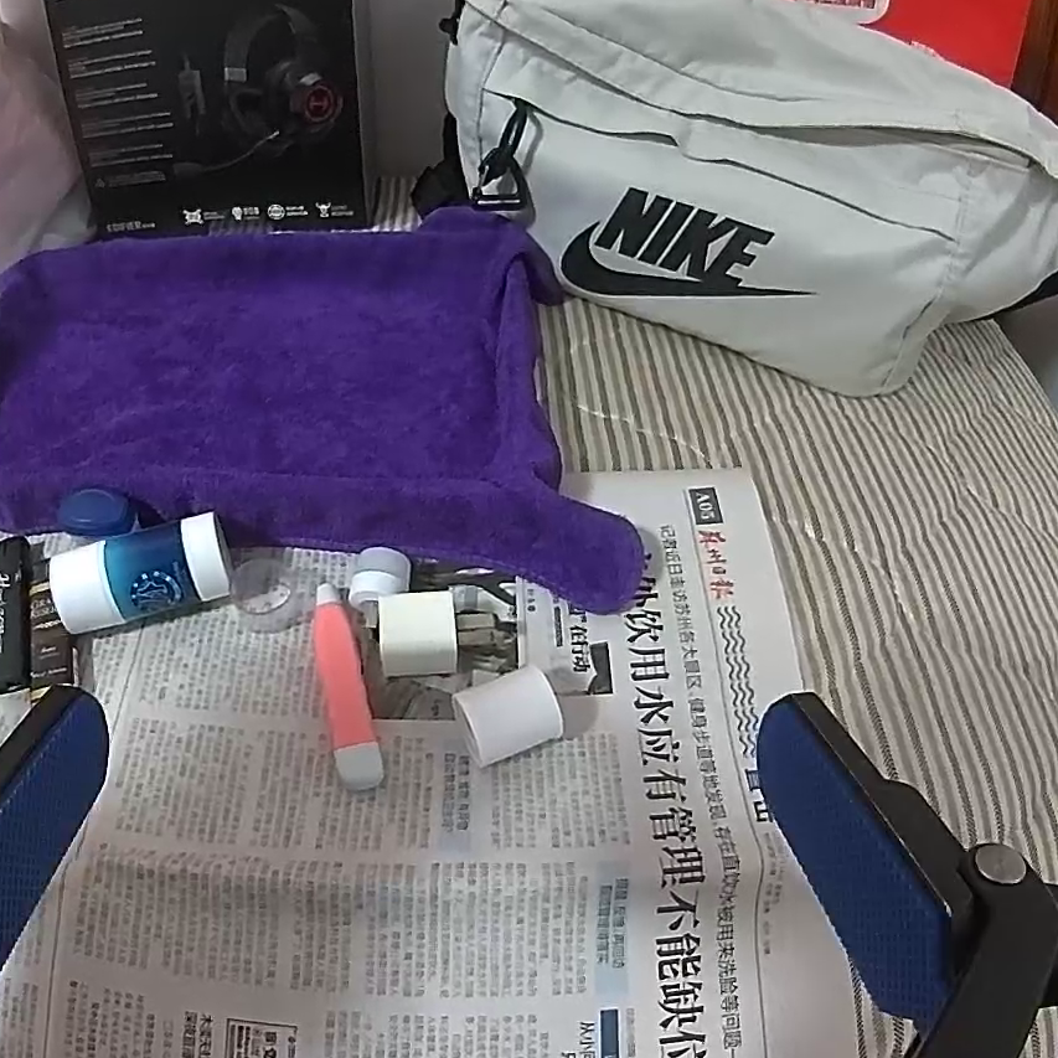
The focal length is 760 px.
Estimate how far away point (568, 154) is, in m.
0.386
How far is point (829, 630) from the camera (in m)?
0.294
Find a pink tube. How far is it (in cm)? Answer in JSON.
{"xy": [347, 702], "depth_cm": 27.1}
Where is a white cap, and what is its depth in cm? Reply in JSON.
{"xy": [509, 715], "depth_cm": 25.2}
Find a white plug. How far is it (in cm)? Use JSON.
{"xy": [419, 631], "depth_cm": 27.6}
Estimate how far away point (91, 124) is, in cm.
45.8
